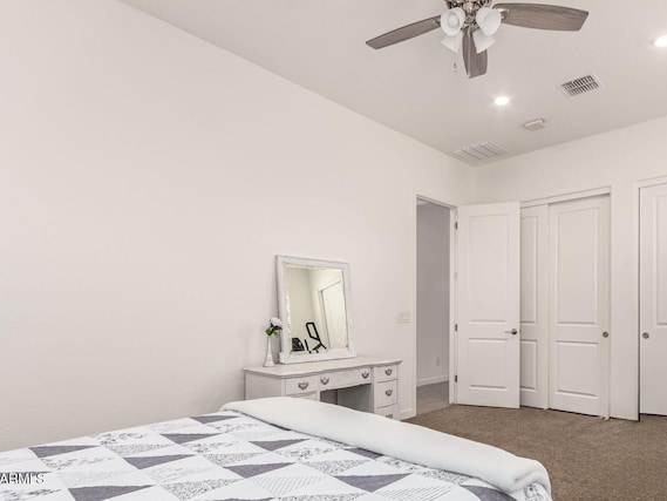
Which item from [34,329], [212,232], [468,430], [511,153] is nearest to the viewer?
[34,329]

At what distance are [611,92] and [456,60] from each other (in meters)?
1.53

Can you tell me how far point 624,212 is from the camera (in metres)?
4.69

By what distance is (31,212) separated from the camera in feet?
8.14

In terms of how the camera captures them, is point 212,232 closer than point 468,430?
Yes

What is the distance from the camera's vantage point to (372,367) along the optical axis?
382 cm

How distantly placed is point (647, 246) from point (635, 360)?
1077 millimetres

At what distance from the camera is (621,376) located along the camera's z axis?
459 centimetres

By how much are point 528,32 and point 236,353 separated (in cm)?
289

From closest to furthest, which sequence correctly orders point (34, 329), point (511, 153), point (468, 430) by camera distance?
point (34, 329), point (468, 430), point (511, 153)

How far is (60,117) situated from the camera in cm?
261

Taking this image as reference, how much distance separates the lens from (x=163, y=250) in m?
3.01

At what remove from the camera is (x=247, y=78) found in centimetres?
356

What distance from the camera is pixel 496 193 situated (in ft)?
18.8

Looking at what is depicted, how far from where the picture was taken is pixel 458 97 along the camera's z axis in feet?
13.4

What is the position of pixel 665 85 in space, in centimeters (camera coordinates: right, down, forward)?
(264, -131, 380)

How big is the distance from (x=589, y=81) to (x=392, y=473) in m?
3.57

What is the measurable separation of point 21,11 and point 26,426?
2.11 meters

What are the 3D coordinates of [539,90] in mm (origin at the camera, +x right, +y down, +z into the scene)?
(1693, -1308, 3937)

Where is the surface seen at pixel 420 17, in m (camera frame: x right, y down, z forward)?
(0.54, -1.44, 2.97)

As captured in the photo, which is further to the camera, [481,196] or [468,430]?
[481,196]

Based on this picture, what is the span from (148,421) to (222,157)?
1.76m
